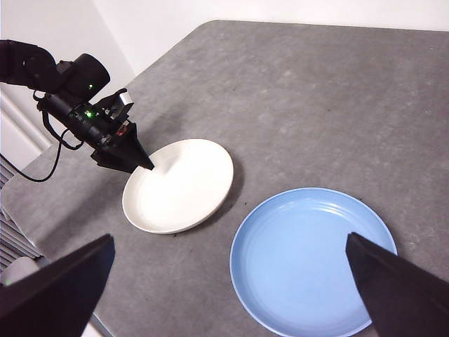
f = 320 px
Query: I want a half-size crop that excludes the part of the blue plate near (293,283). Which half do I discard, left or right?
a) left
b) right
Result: b)
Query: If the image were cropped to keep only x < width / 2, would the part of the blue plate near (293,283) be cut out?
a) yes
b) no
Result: a)
